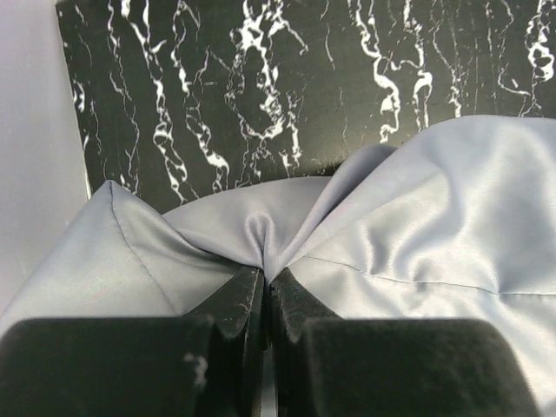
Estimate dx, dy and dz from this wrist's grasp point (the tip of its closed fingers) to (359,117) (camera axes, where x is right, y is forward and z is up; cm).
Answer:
(10.5, 25.4, 12.9)

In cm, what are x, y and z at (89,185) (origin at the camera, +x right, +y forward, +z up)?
(-24.3, 45.2, 3.4)

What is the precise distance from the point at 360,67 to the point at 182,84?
0.216 metres

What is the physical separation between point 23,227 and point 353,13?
44.4 cm

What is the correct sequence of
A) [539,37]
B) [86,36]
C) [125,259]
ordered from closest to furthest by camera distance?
1. [125,259]
2. [539,37]
3. [86,36]

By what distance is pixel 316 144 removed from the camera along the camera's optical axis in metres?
0.411

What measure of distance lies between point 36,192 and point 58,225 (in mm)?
50

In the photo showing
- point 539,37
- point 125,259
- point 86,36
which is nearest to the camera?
point 125,259

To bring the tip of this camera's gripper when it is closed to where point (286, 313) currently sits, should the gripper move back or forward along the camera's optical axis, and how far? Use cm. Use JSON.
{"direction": "back", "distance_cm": 7.3}

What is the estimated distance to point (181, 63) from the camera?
420mm

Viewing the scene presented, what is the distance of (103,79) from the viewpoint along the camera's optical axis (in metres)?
0.433

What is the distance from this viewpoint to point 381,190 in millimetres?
177

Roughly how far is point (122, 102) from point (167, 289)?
1.154 feet

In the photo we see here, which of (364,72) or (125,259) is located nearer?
(125,259)

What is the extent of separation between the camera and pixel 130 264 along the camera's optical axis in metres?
0.166

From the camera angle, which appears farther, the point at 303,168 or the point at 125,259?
the point at 303,168

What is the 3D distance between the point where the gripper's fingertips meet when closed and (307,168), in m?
0.279

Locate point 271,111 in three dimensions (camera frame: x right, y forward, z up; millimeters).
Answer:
(0, 413, 120)

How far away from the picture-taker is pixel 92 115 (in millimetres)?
439

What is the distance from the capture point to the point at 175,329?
3.3cm

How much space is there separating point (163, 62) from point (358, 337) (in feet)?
1.509

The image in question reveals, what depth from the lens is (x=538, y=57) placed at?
37.5cm

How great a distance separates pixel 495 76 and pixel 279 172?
0.270 m

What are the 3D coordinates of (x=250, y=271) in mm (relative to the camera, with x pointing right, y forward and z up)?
(-7, 109, -19)

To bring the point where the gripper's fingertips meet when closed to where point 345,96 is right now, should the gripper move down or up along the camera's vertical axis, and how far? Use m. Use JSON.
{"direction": "up", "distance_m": 0.154}

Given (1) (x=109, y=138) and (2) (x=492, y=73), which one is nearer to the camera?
(2) (x=492, y=73)

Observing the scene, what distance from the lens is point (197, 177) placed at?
43.1 cm
